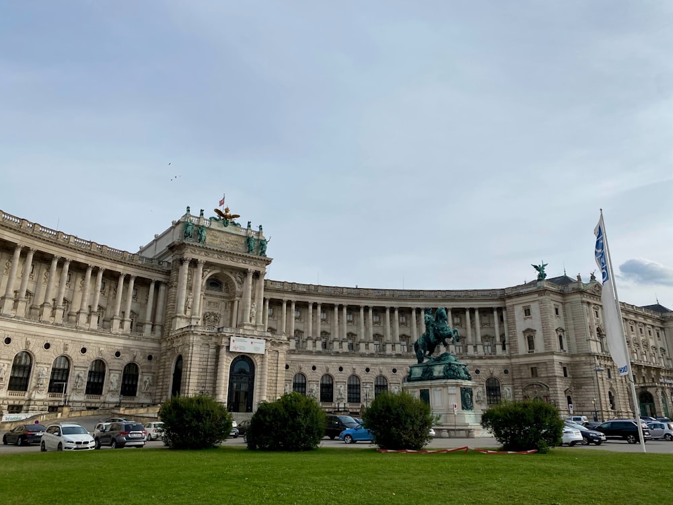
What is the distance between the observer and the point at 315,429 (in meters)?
27.1

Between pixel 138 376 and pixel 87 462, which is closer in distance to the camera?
pixel 87 462

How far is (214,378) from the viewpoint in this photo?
57250 mm

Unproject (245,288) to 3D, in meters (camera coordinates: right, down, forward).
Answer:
(-11.46, 4.56, 68.44)

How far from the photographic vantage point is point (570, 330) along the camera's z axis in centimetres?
7756

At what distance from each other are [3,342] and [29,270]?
7692 millimetres

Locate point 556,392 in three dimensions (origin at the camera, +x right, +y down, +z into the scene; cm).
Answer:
(2952, 1871, 7238)

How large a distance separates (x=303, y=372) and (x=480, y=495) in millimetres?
60250

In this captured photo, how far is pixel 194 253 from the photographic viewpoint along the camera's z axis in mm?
65375

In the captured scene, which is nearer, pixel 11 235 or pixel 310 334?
pixel 11 235

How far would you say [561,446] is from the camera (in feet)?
107

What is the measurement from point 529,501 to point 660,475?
21.7 ft

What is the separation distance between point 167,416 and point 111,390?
35.2 m

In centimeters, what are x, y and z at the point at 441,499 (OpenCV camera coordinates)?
(273, 638, 1398)

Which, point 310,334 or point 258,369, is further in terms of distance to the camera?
point 310,334

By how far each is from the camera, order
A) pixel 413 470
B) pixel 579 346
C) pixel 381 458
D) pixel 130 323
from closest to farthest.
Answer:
1. pixel 413 470
2. pixel 381 458
3. pixel 130 323
4. pixel 579 346

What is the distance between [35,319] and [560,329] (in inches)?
2603

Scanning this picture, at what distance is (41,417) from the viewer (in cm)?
4569

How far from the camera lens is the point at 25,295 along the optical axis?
54.5 meters

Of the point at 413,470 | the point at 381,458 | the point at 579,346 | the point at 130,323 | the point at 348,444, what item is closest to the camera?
the point at 413,470

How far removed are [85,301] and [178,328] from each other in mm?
10380

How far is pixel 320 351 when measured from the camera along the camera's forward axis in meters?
74.9

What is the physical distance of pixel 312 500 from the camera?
13586 millimetres
